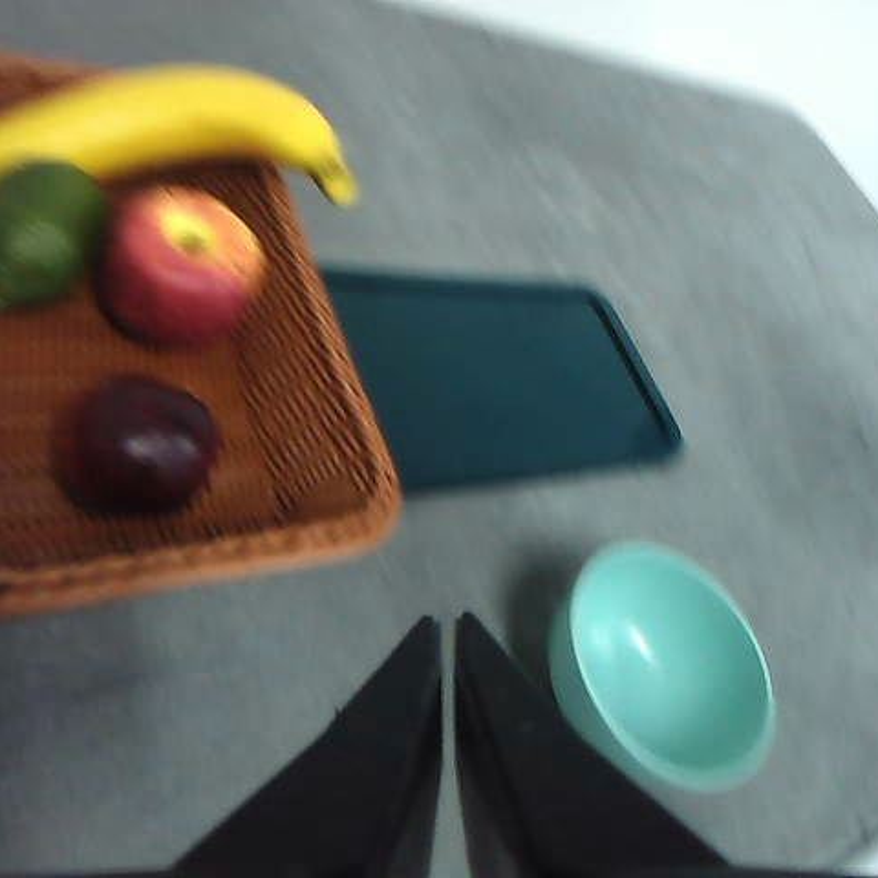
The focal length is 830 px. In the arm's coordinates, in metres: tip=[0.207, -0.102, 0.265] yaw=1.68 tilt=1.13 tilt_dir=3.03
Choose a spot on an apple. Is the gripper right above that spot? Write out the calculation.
Apple: pixel (182, 267)
Spot straight below the gripper: below the picture
Error right in the picture ≈ -0.060 m
Error up in the picture ≈ 0.244 m
Picture right, in the arm's axes = (cos(yaw), sin(yaw)) = (cos(1.68), sin(1.68)) = (-0.109, 0.994)
Picture up, in the arm's axes = (-sin(yaw), cos(yaw)) = (-0.994, -0.109)
Move = error right × picture right + error up × picture up = -0.060 × (-0.109, 0.994) + 0.244 × (-0.994, -0.109) = (-0.236, -0.086) m
Goal = tip + move = (0.207, -0.102) + (-0.236, -0.086) = (-0.029, -0.188) m
Distance to move = √((-0.236)² + (-0.086)²) = 0.251 m
Lined up (within 0.02 m)? 0.251 ≥ 0.02, so no
